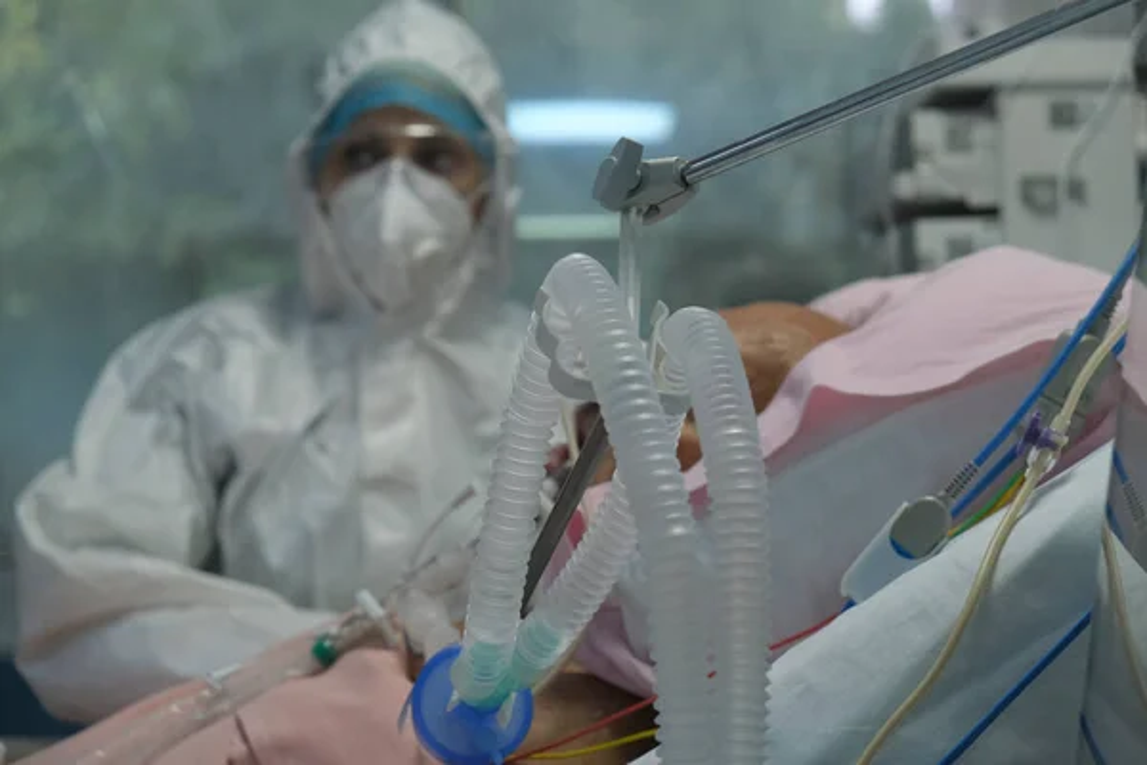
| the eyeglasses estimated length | 0.15 m |
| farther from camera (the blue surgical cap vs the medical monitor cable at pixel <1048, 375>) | the blue surgical cap |
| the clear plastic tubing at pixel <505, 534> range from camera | 0.68 m |
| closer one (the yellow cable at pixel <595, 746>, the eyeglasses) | the yellow cable |
